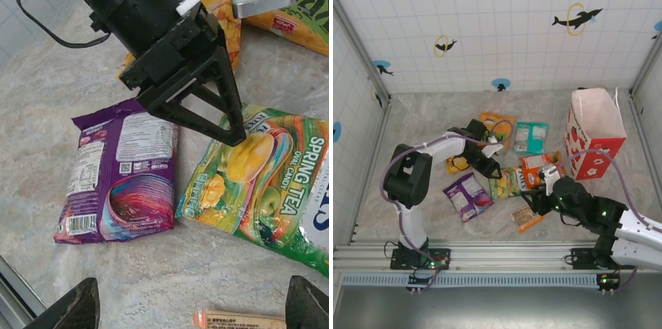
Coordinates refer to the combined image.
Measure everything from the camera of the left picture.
left/right distance from the fingertips to the purple packet at (123, 177)
Tell me briefly.
Around 0.066 meters to the left.
how far do I still have to push forward to be even with the purple packet at (123, 177)
Answer in a sentence.
That'd be 0.220 meters.
